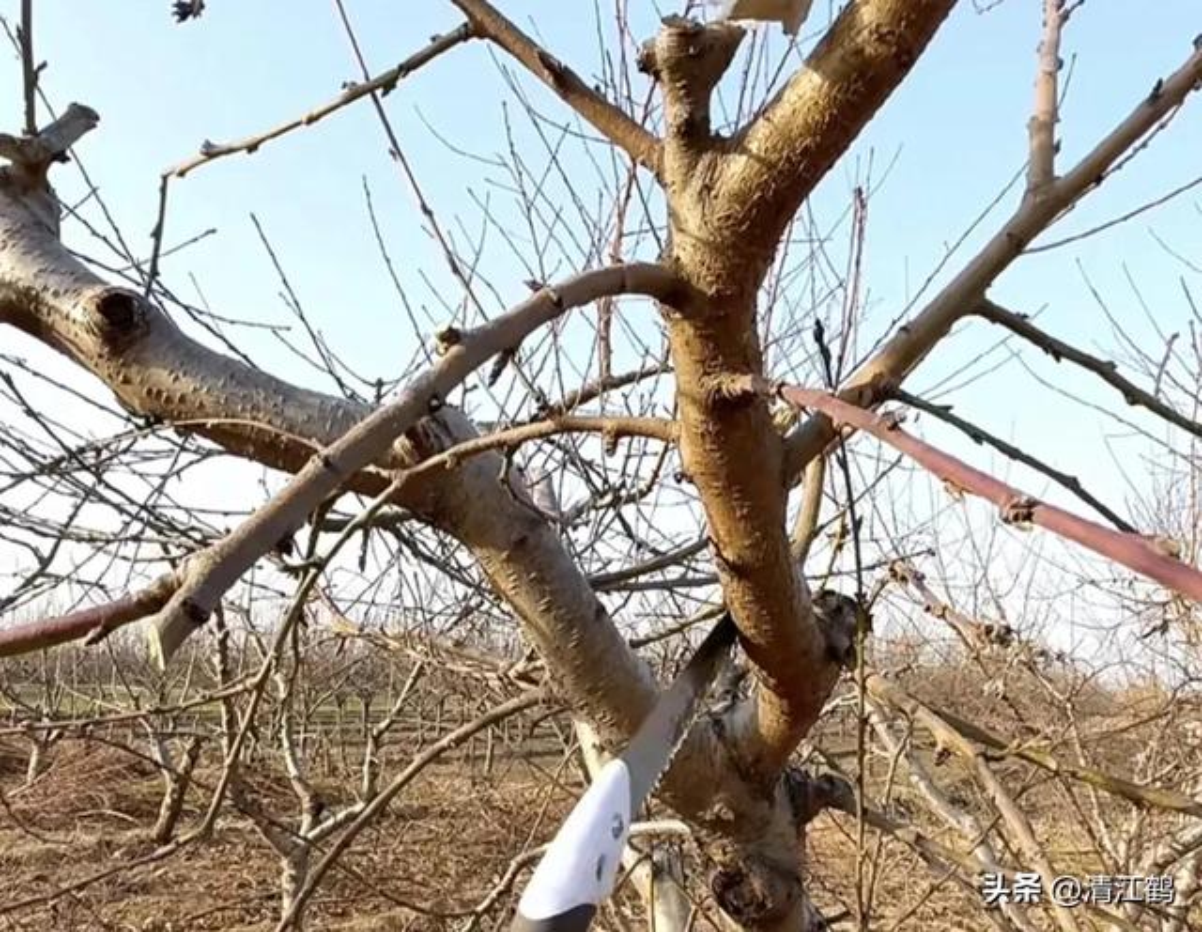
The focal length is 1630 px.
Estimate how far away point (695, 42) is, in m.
0.948
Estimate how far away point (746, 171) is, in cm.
96.6
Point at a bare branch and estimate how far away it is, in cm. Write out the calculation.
Pixel: (329, 106)
Edge pixels: (164, 173), (472, 34)
Size in pixels = √((472 − 164)² + (173 − 34)²) = 338 px
True size ≈ 25.0 cm
Distance = focal length × true size ÷ size in pixels = 1630 × 25.0 ÷ 338 = 120.6 cm
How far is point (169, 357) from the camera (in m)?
1.097
